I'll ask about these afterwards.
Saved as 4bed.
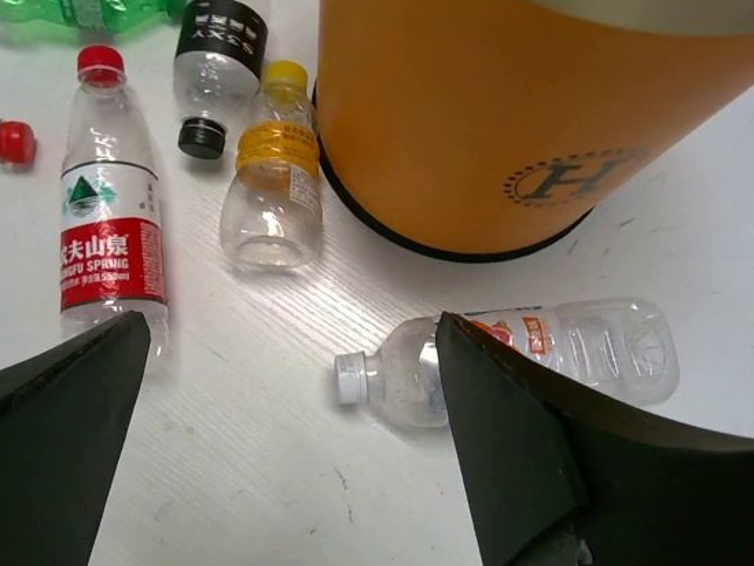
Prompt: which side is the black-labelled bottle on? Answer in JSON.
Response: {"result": "left"}

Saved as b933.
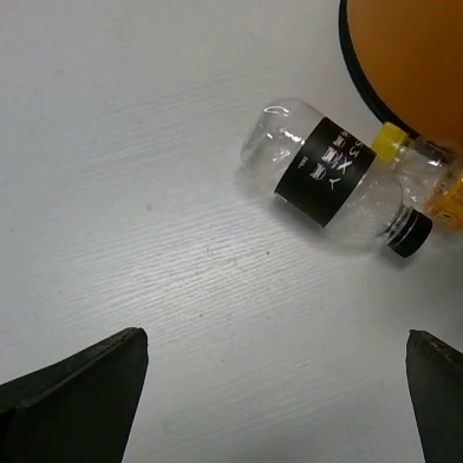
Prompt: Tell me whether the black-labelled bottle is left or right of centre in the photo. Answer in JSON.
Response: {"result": "right"}

